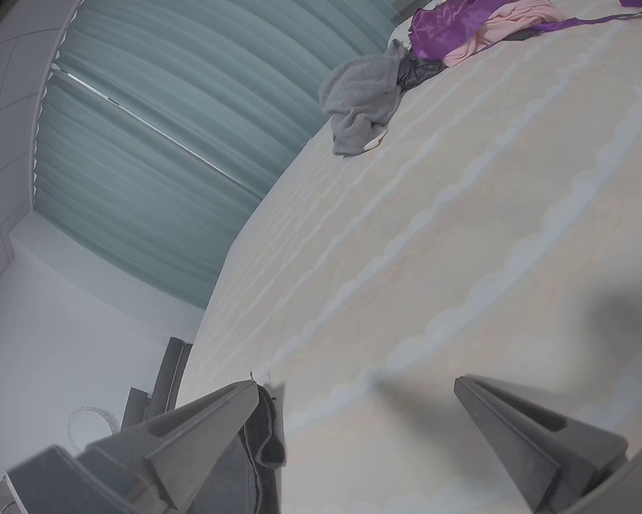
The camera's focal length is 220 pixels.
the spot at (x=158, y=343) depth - 1997 mm.
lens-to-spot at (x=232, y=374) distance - 310 mm.
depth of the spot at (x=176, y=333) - 2033 mm.
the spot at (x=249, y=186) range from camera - 1600 mm.
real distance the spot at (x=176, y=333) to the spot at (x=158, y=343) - 267 mm.
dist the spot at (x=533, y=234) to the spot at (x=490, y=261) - 27 mm.
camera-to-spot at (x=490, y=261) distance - 94 mm.
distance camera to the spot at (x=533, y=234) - 79 mm.
